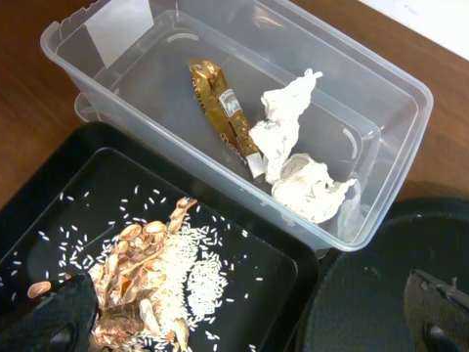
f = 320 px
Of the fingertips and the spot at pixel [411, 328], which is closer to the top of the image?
The fingertips.
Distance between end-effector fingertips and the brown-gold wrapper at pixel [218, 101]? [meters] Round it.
0.29m.
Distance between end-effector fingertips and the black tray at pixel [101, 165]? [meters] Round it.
0.29m.
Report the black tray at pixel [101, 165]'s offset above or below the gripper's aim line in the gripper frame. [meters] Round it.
0.06m down.
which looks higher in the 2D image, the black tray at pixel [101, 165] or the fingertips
The black tray at pixel [101, 165].
